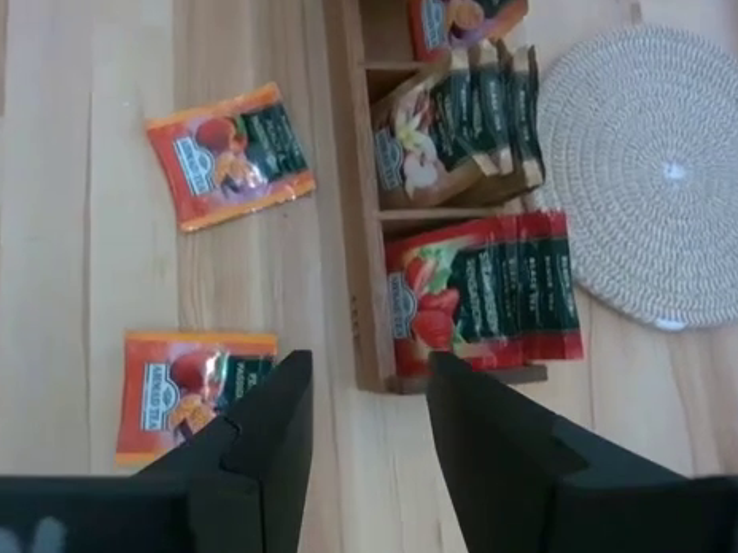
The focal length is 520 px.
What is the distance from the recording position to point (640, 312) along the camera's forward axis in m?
0.314

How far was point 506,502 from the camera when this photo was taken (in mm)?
72

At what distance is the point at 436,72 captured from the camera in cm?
24.9

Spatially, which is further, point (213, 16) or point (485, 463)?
point (213, 16)

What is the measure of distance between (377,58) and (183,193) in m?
0.139

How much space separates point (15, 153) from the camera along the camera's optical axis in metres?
0.250

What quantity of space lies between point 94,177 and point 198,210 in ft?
0.188

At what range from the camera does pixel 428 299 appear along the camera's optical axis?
9.68 inches

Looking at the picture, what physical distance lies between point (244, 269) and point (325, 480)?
0.117 metres

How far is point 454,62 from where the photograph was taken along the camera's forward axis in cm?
23.9

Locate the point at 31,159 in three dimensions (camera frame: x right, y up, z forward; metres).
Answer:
(-0.176, 0.061, 0.251)

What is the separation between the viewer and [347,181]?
27.3 cm

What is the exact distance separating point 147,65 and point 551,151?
0.239 m

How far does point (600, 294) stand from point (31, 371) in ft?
1.017

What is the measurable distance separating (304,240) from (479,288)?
99 millimetres

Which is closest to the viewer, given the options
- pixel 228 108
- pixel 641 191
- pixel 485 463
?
pixel 485 463

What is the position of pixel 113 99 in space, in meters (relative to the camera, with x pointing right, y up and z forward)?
(-0.139, 0.096, 0.267)

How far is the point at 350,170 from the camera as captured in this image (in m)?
0.263

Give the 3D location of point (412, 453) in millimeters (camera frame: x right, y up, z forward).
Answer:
(23, -94, 276)

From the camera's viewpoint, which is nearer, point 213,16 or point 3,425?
point 3,425

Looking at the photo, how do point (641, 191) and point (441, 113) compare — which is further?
point (641, 191)

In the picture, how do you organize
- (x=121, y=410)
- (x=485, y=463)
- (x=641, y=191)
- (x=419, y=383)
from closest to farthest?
(x=485, y=463) → (x=419, y=383) → (x=121, y=410) → (x=641, y=191)

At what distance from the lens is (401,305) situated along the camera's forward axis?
0.255 meters
